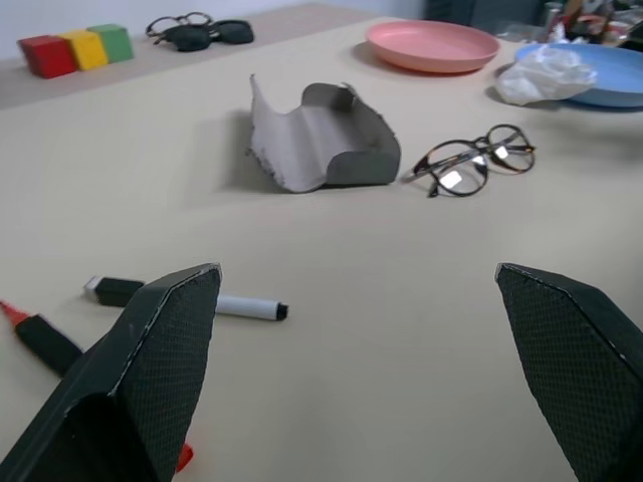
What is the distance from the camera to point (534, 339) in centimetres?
8.5

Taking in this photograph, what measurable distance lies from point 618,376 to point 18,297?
0.258 meters

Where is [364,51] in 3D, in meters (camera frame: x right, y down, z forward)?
(0.062, -0.284, 0.584)

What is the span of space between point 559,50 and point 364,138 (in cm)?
26.5

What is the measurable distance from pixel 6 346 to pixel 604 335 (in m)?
0.235

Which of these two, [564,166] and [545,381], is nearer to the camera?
[545,381]

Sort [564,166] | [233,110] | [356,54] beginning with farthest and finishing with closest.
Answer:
1. [356,54]
2. [233,110]
3. [564,166]

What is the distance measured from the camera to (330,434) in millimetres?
155

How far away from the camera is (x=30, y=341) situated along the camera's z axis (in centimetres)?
18.7

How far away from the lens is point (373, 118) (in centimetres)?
32.8

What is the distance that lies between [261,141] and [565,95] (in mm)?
346

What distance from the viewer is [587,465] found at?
0.067 m

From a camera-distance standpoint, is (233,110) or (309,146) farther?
(233,110)

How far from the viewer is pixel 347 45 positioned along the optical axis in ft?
1.994

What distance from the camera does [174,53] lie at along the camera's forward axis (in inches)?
22.79

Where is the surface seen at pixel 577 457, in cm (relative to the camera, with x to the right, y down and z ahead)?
(4.5, 3.8, 6.9)

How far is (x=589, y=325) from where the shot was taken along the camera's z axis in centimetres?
6.7

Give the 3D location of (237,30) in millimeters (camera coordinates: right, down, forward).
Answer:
(-132, -333, 615)

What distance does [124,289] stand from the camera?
20.9cm

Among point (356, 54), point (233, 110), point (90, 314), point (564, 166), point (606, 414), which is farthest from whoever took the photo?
point (356, 54)

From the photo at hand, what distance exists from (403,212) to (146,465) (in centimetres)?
23.6

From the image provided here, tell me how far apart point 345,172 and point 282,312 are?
0.442ft
